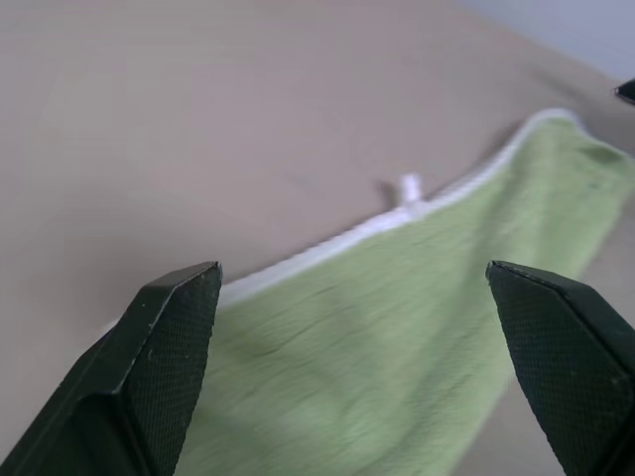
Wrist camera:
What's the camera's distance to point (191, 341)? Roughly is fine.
0.08 metres from the camera.
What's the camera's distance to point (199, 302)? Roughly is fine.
0.09 metres from the camera.
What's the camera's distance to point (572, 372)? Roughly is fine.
0.07 metres from the camera.
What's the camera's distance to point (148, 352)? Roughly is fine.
0.06 metres from the camera.
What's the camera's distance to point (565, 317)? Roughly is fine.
0.07 metres from the camera.
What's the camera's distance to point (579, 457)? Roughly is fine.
0.07 metres from the camera.
